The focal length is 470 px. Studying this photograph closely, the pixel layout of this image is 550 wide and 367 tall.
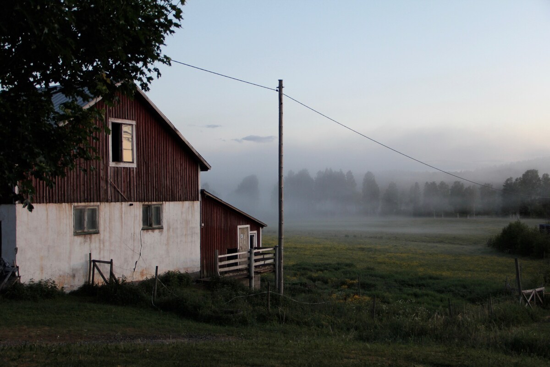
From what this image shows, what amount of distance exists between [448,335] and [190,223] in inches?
554

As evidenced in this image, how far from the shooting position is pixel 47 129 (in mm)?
8711

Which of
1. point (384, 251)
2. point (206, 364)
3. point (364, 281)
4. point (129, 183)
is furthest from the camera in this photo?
point (384, 251)

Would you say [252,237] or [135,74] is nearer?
[135,74]

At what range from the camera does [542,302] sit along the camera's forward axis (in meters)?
22.0

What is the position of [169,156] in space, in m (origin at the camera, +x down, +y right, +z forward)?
(-1.34, -5.16, 23.03)

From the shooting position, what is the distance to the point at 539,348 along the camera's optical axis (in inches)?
480

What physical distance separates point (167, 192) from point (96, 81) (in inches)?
542

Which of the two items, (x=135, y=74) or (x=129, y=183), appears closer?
(x=135, y=74)

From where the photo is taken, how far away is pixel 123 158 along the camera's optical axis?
826 inches

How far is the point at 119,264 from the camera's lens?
20.5 meters

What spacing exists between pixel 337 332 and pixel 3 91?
35.9 ft

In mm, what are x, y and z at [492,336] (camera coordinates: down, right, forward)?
(4375, 6224, 13445)

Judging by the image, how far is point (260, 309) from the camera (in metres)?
16.2

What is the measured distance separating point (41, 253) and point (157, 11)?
11889mm

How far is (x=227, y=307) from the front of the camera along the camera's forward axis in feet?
53.7

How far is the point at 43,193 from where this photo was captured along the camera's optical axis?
17750 millimetres

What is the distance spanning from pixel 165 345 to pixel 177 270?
12.4 meters

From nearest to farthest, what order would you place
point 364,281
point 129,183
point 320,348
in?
point 320,348 < point 129,183 < point 364,281

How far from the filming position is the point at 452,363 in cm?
1007

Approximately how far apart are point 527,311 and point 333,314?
8.58m

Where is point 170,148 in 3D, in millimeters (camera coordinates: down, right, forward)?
(-1725, -5129, 23109)
